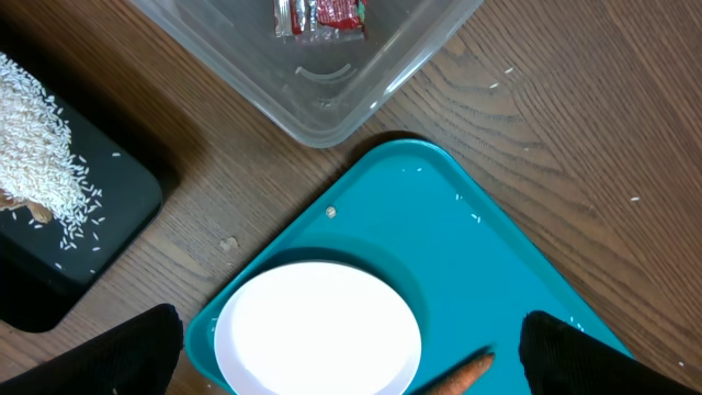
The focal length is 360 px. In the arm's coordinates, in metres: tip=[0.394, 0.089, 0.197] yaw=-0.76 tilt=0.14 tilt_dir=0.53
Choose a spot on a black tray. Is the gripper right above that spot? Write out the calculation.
Black tray: at (42, 286)
Going straight down, the gripper lands at: (340, 161)
Gap right in the image ≈ -0.262 m
Gap up in the image ≈ -0.112 m
Image right, in the arm's axes = (cos(yaw), sin(yaw)) = (cos(-0.76), sin(-0.76)) = (0.725, -0.689)
Image up, in the arm's axes = (-sin(yaw), cos(yaw)) = (0.689, 0.725)
Move = gap right * image right + gap up * image up = -0.262 * (0.725, -0.689) + (-0.112) * (0.689, 0.725) = (-0.267, 0.099) m
Goal = tip + move = (0.394, 0.089) + (-0.267, 0.099) = (0.127, 0.188) m
Distance to move = sqrt((-0.267)^2 + 0.099^2) = 0.285 m
Lined up (within 0.02 m)? 0.285 >= 0.02, so no
